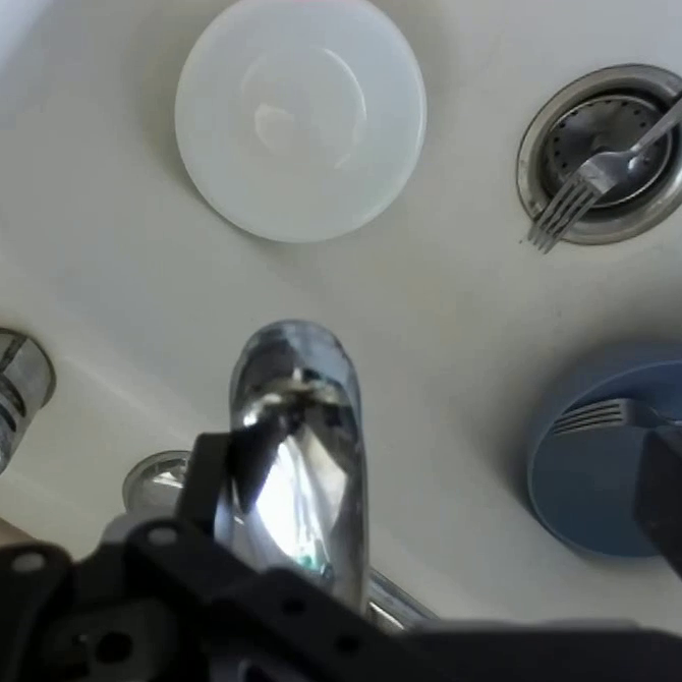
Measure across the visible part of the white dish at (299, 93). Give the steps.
Real span ≈ 13.6 cm
Opposite edges: (175, 121), (424, 121)
Apparent span = 424 − 175 = 249 px
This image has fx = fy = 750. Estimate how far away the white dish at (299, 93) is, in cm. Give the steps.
Depth = focal length × real span / apparent span = 750 × 13.6 / 249 = 41.0 cm
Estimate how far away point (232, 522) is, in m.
0.144
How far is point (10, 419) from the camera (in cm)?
28.8
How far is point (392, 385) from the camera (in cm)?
51.4
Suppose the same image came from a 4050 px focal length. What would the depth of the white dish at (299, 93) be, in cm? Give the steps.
Depth = focal length × real span / apparent span = 4050 × 13.6 / 249 = 221.2 cm
